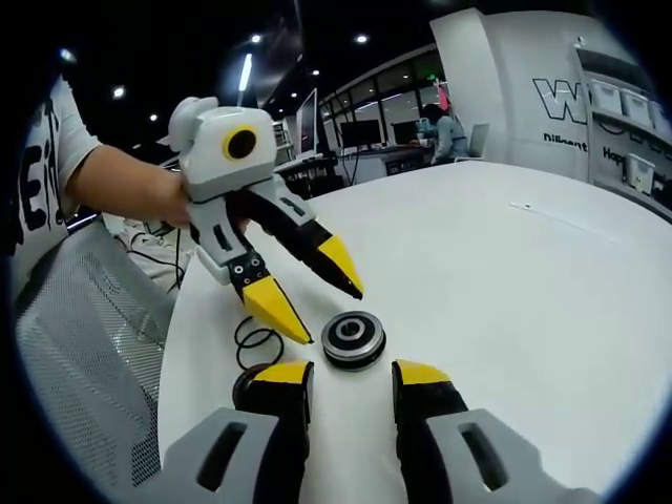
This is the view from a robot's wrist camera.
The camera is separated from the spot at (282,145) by 343 centimeters.
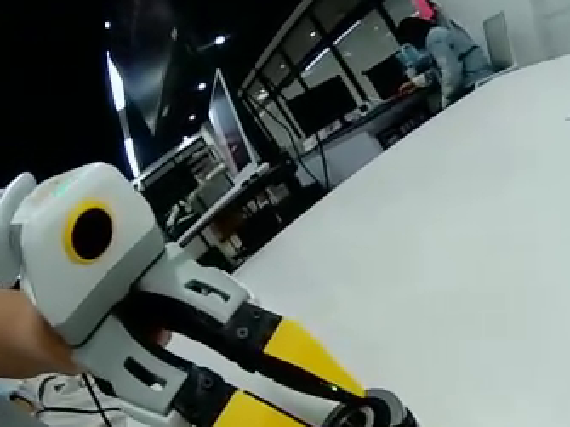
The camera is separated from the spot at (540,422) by 9 centimeters.
